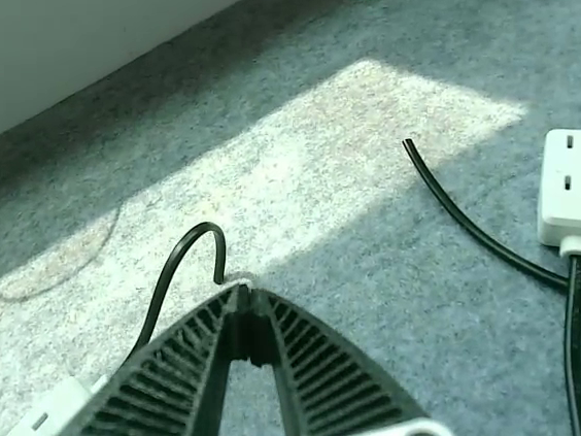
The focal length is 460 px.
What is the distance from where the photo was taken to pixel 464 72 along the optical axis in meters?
0.26

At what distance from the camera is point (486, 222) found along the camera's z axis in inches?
7.82

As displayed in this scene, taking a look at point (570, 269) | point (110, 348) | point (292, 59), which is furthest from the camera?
point (292, 59)

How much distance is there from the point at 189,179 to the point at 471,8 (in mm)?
212

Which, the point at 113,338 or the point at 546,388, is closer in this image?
the point at 546,388

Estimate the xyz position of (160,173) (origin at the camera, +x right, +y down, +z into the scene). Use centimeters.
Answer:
(-8.1, -2.8, 29.0)

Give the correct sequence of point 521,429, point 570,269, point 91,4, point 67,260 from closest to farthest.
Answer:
point 521,429
point 570,269
point 67,260
point 91,4

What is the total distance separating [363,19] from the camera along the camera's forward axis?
0.33 m

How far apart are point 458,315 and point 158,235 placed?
160mm

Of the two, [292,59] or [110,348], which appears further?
[292,59]

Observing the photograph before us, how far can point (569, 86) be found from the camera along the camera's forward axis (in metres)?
0.23

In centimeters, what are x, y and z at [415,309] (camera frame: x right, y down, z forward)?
(4.9, 3.6, 18.4)

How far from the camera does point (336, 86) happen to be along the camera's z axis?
292 mm

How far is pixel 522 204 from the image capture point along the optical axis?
199 millimetres

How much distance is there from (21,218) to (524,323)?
29.6 centimetres

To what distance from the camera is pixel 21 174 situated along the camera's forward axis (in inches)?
13.33

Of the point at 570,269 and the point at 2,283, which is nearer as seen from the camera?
the point at 570,269

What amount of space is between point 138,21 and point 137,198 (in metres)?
0.19

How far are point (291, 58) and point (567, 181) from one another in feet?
0.69

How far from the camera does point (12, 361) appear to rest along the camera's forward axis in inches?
9.07

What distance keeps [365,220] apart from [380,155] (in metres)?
0.04

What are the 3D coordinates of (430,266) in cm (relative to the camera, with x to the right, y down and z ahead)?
(5.8, 2.0, 19.3)

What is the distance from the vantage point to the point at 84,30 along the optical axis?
370 mm
